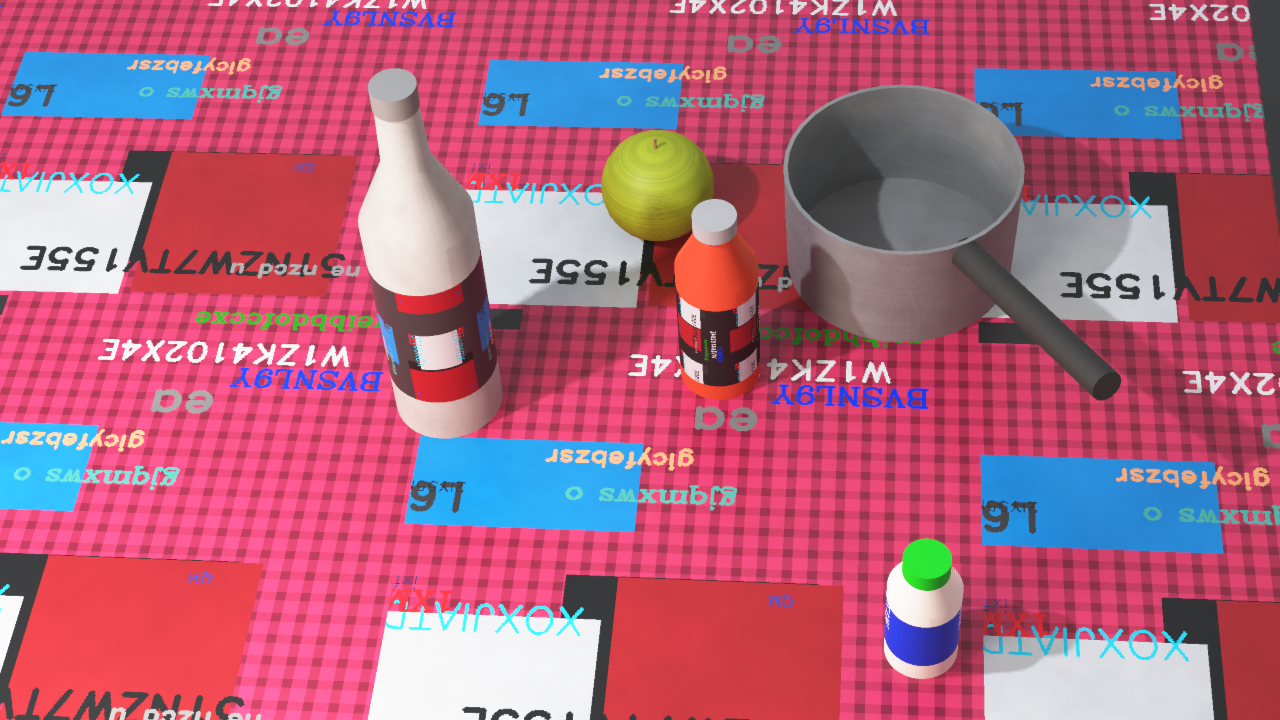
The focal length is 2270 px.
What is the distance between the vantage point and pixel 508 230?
1.721m

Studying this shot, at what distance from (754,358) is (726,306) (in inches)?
2.90

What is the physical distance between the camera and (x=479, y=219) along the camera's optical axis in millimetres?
1730

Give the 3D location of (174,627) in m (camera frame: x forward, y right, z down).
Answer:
(1.502, -0.308, 0.177)

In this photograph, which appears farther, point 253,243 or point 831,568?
point 253,243

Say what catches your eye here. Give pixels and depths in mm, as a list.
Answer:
- pot (916, 200): 1713 mm

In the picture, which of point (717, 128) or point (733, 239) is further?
point (717, 128)

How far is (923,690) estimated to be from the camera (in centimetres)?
144.0

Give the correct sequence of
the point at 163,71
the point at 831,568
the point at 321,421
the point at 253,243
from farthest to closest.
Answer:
the point at 163,71
the point at 253,243
the point at 321,421
the point at 831,568

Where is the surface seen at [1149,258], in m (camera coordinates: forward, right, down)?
(1.668, 0.374, -0.075)

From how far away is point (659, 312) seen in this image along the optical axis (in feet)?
5.442

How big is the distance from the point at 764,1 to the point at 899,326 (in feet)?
1.264

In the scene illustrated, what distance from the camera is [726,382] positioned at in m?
1.588

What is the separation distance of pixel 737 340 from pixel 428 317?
216mm

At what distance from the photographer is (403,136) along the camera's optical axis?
55.20 inches

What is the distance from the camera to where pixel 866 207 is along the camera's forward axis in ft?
5.612

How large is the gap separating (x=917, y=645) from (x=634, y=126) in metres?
0.547

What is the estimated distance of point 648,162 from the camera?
1653 millimetres
